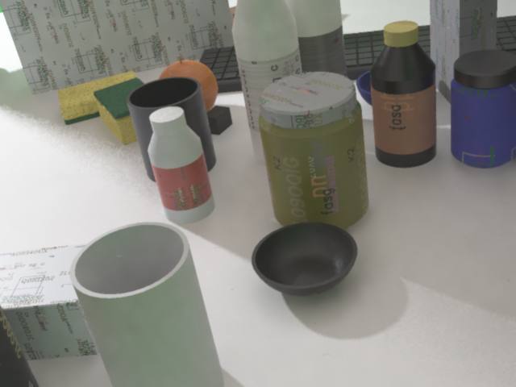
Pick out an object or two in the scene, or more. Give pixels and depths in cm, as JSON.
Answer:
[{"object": "bowl", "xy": [305, 258], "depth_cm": 54.2}, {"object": "mug", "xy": [149, 318], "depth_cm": 37.2}]

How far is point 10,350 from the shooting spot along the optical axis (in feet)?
1.381

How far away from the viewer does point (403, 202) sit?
0.593 meters

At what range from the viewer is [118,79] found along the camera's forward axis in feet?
2.906

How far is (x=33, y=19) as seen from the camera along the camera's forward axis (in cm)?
90.3

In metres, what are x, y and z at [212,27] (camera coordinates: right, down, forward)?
(-0.064, -0.234, 0.952)

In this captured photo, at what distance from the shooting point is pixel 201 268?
559 millimetres

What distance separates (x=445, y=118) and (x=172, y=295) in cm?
43.8

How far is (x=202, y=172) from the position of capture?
60.4 cm

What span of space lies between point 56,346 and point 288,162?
0.222 meters

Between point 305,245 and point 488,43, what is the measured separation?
0.988ft

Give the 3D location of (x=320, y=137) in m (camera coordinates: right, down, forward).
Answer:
(0.048, -0.043, 0.515)

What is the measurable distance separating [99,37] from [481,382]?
27.89 inches

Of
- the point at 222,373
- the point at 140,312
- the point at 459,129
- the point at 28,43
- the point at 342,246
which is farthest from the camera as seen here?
the point at 28,43

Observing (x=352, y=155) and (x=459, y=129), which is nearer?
(x=352, y=155)

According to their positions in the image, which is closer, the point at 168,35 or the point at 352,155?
the point at 352,155

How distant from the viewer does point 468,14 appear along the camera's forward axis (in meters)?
0.657

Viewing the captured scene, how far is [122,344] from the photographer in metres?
0.381
